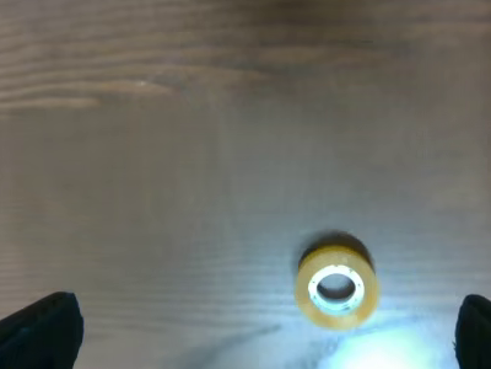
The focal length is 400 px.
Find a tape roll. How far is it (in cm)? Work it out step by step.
Pixel: (339, 314)
Edge pixels: (337, 246), (337, 329)
Size in the image = 329 − 246 = 83 px
Actual size ≈ 5.6 cm
Distance = focal length × actual size / size in the image = 400 × 5.6 / 83 = 27.0 cm
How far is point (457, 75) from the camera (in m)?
0.269
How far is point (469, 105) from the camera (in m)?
0.269
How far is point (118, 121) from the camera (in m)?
0.305
